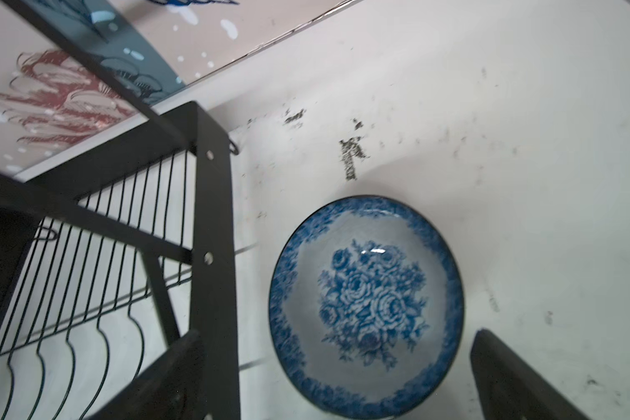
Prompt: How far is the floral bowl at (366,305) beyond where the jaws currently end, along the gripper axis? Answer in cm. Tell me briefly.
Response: Approx. 8.9 centimetres.

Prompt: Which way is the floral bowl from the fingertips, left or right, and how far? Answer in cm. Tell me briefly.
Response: About 2.3 centimetres to the right, I think.

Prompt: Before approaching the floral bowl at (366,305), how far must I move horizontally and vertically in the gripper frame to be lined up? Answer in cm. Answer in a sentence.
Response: Move the gripper 2.3 centimetres to the right and 8.5 centimetres down.

